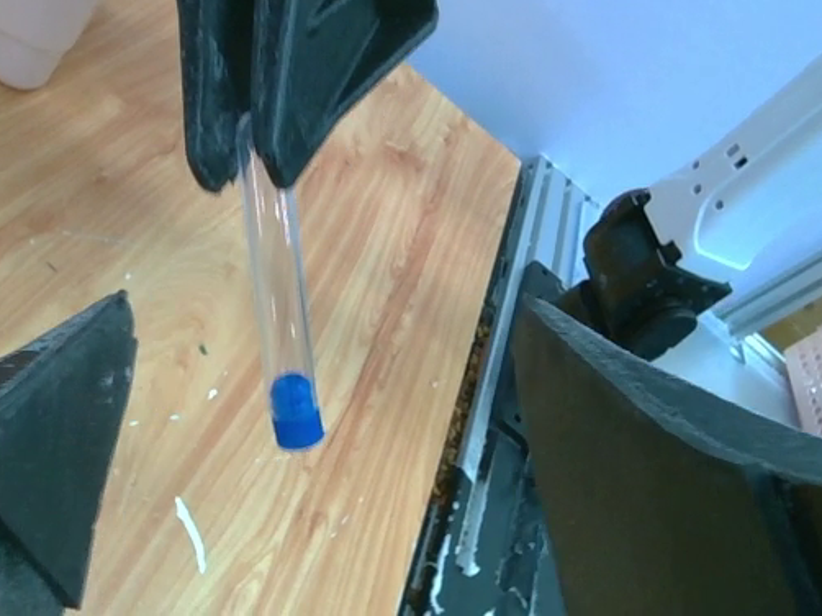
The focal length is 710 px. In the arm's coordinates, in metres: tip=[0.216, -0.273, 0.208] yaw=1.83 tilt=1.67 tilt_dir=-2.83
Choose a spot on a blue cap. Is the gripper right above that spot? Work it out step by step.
Blue cap: pixel (297, 423)
Spot straight below the gripper: (52, 593)
Error right in the picture ≈ 0.016 m
Error up in the picture ≈ -0.002 m
Picture right, in the arm's axes = (cos(yaw), sin(yaw)) = (cos(1.83), sin(1.83)) = (-0.256, 0.967)
Picture up, in the arm's axes = (-sin(yaw), cos(yaw)) = (-0.967, -0.256)
Move = error right × picture right + error up × picture up = 0.016 × (-0.256, 0.967) + (-0.002) × (-0.967, -0.256) = (-0.002, 0.016) m
New position = tip + move = (0.216, -0.273) + (-0.002, 0.016) = (0.214, -0.257) m
Length of the move = √((-0.002)² + 0.016²) = 0.016 m
Lined up (within 0.02 m)? 0.016 < 0.02, so yes
